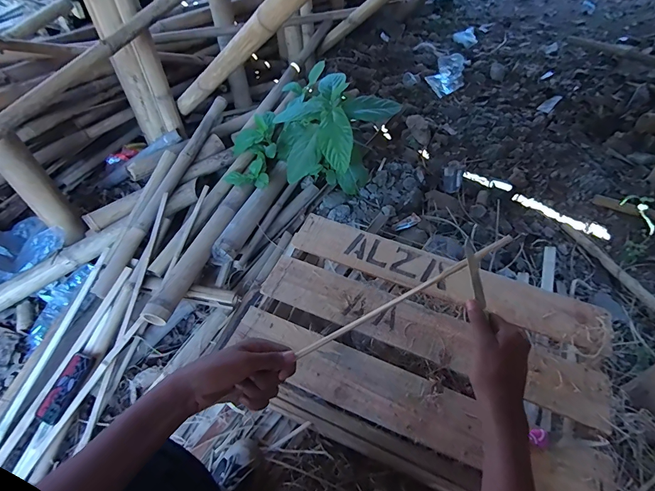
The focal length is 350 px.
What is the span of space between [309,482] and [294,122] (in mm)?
1116

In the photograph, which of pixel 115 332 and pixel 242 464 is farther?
pixel 115 332

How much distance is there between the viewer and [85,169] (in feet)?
4.774

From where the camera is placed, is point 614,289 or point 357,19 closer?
point 614,289

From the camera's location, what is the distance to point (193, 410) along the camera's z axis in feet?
1.253

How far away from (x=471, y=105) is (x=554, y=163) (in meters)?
0.500

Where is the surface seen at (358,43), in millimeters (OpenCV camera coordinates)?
(199, -1288, 2235)

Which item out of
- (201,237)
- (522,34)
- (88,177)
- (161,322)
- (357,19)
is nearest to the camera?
(161,322)

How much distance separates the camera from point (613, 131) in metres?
1.529

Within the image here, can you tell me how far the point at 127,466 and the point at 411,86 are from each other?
1.941m

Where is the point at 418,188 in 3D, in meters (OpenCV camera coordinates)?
(0.360, -0.227, 1.390)

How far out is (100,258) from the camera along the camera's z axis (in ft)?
3.615

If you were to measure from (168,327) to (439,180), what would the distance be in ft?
3.673

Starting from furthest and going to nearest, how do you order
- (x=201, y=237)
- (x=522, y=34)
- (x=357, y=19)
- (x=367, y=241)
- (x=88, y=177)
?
(x=522, y=34)
(x=357, y=19)
(x=88, y=177)
(x=201, y=237)
(x=367, y=241)

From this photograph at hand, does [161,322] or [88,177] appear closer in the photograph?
[161,322]

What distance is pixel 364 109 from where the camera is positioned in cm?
117.6

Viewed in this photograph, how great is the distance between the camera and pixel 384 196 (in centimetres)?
141.4

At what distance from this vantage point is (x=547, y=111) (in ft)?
5.501

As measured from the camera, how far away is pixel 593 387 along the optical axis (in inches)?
21.37

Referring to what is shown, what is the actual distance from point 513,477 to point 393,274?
37.8cm

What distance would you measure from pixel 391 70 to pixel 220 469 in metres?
1.987

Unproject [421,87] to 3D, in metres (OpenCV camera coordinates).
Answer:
(0.488, -0.824, 1.834)

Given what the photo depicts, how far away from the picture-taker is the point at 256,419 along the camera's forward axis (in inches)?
34.00
